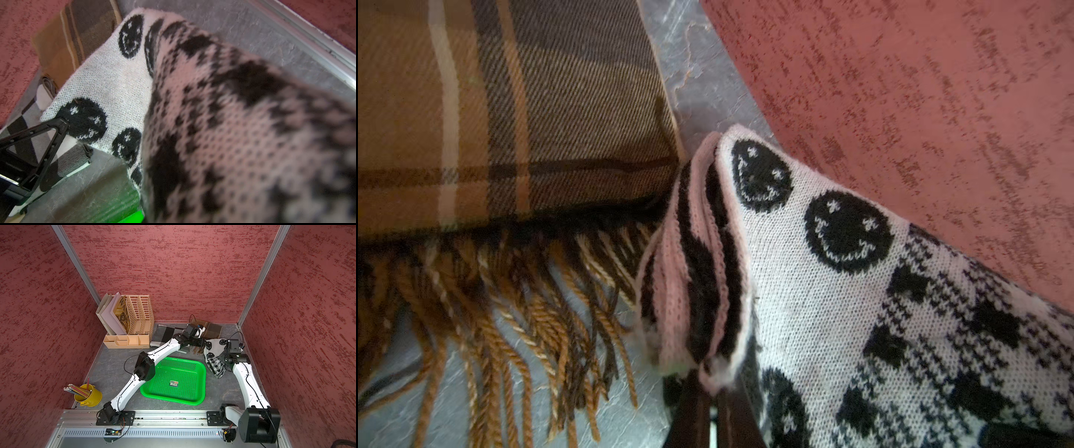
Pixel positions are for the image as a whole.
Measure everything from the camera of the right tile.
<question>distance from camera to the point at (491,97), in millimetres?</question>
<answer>155</answer>
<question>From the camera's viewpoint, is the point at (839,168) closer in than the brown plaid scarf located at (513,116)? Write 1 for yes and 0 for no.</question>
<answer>0</answer>
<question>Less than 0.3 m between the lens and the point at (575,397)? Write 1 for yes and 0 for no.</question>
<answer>1</answer>
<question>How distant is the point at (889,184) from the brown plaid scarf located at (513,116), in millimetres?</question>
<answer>449</answer>
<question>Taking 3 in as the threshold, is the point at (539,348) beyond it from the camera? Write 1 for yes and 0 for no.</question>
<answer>1</answer>
